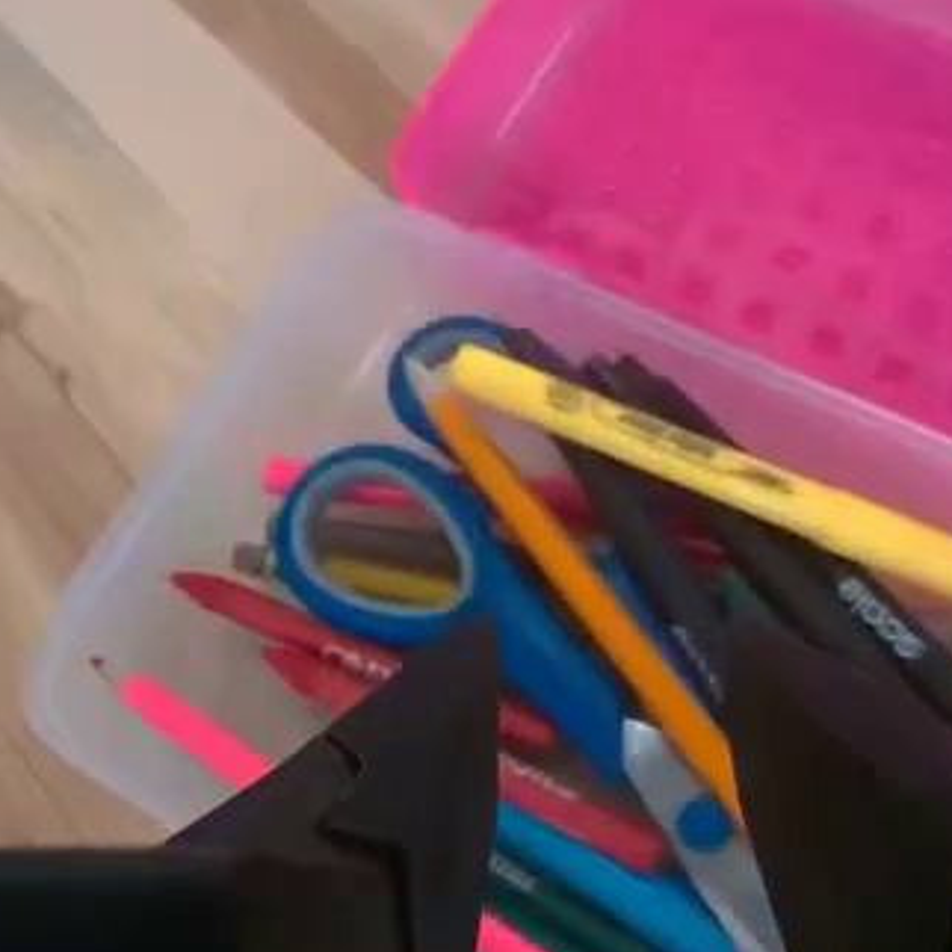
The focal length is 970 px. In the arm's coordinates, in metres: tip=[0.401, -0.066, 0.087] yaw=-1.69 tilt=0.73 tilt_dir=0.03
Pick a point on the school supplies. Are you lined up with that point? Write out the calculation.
School supplies: at (598, 598)
Going straight down, the gripper lands at: (634, 734)
Error right in the picture ~ -0.006 m
Error up in the picture ~ 0.023 m
Picture right, in the arm's axes = (cos(yaw), sin(yaw)) = (cos(-1.69), sin(-1.69)) = (-0.119, -0.993)
Picture up, in the arm's axes = (-sin(yaw), cos(yaw)) = (0.993, -0.119)
Move = error right * picture right + error up * picture up = -0.006 * (-0.119, -0.993) + 0.023 * (0.993, -0.119) = (0.024, 0.003) m
Goal = tip + move = (0.401, -0.066) + (0.024, 0.003) = (0.425, -0.063) m
Length of the move = sqrt(0.024**2 + 0.003**2) = 0.024 m
Lined up (within 0.02 m)? 0.024 >= 0.02, so no
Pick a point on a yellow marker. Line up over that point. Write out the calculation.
Yellow marker: at (761, 483)
Going straight down, the gripper lands at: (634, 734)
Error right in the picture ~ 0.025 m
Error up in the picture ~ 0.042 m
Picture right, in the arm's axes = (cos(yaw), sin(yaw)) = (cos(-1.69), sin(-1.69)) = (-0.119, -0.993)
Picture up, in the arm's axes = (-sin(yaw), cos(yaw)) = (0.993, -0.119)
Move = error right * picture right + error up * picture up = 0.025 * (-0.119, -0.993) + 0.042 * (0.993, -0.119) = (0.039, -0.030) m
Goal = tip + move = (0.401, -0.066) + (0.039, -0.030) = (0.440, -0.096) m
Length of the move = sqrt(0.039**2 + (-0.030)**2) = 0.049 m
Lined up to begin with (within 0.02 m)? 0.049 >= 0.02, so no
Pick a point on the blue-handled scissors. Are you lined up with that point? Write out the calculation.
Blue-handled scissors: at (374, 512)
Going straight down, the gripper lands at: (634, 734)
Error right in the picture ~ -0.054 m
Error up in the picture ~ 0.048 m
Picture right, in the arm's axes = (cos(yaw), sin(yaw)) = (cos(-1.69), sin(-1.69)) = (-0.119, -0.993)
Picture up, in the arm's axes = (-sin(yaw), cos(yaw)) = (0.993, -0.119)
Move = error right * picture right + error up * picture up = -0.054 * (-0.119, -0.993) + 0.048 * (0.993, -0.119) = (0.054, 0.048) m
Goal = tip + move = (0.401, -0.066) + (0.054, 0.048) = (0.455, -0.018) m
Length of the move = sqrt(0.054**2 + 0.048**2) = 0.072 m
Lined up (within 0.02 m)? 0.072 >= 0.02, so no
